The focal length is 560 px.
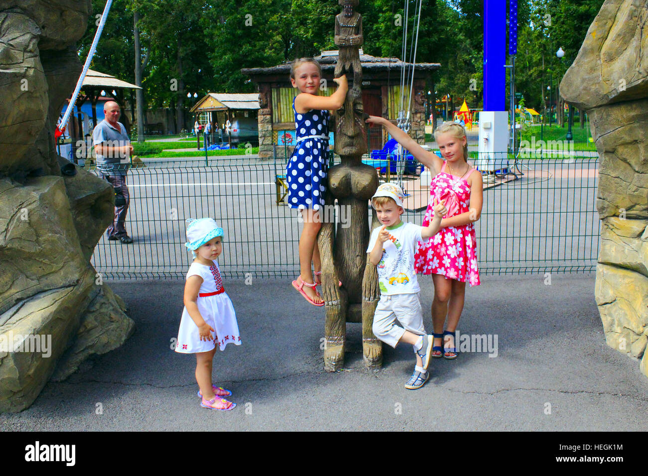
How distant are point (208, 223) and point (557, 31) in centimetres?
2875

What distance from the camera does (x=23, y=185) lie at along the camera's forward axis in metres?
3.98

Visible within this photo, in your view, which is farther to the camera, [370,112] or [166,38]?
[166,38]

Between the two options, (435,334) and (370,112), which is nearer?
(435,334)

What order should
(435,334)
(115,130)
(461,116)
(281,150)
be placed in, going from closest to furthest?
(435,334) < (115,130) < (281,150) < (461,116)

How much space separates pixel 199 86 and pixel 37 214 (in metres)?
47.5

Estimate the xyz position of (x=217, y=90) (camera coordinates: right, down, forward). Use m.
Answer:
(-9.24, -12.84, 48.41)

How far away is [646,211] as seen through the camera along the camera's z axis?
4.46 m

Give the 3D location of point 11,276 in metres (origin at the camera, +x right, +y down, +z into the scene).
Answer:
(-2.20, 0.27, 3.91)

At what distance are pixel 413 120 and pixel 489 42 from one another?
712 cm

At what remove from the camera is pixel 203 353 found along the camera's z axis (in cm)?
369

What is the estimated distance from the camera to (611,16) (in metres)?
4.26

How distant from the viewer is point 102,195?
5.14 m

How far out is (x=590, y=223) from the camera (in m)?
9.08

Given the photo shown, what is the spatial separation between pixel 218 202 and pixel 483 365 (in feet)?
28.2

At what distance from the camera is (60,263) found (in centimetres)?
396

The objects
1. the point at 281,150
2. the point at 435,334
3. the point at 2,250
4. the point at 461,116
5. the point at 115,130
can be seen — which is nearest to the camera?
the point at 2,250

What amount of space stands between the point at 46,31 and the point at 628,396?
4811mm

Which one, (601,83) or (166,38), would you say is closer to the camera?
(601,83)

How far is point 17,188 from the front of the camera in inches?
152

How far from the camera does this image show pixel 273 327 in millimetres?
5211

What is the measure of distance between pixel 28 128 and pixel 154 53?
4555 centimetres

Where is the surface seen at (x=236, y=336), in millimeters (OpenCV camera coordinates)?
(-597, 668, 3783)
